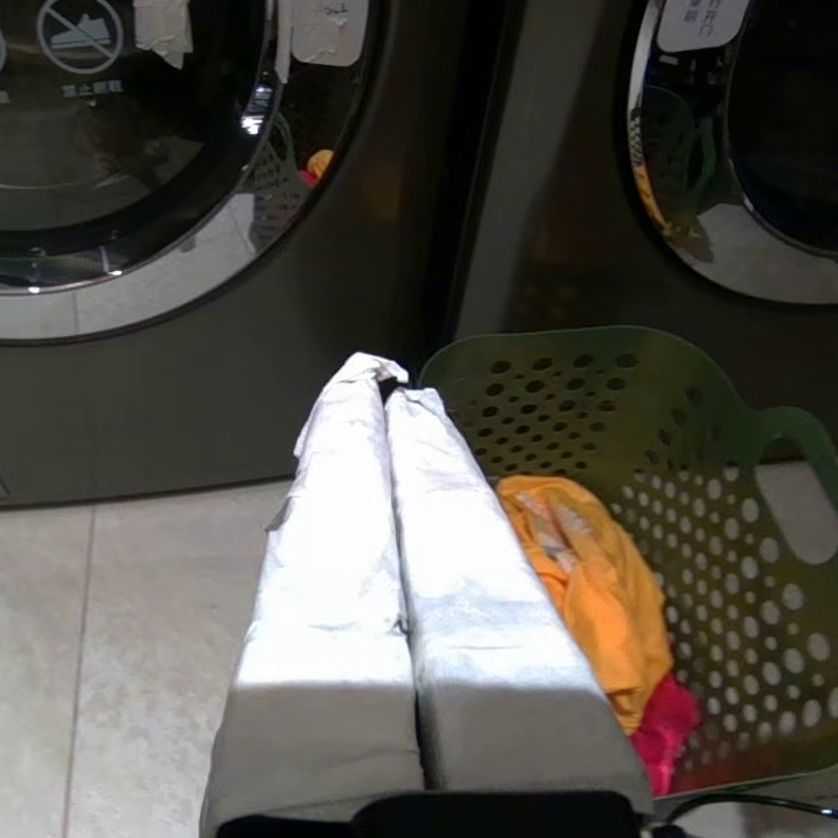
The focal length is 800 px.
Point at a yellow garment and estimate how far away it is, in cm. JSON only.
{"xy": [583, 555], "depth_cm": 72.2}
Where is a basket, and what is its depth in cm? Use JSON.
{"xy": [605, 407], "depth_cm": 75.8}
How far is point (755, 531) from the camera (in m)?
0.63
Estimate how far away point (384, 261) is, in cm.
70.1
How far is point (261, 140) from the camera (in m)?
0.58
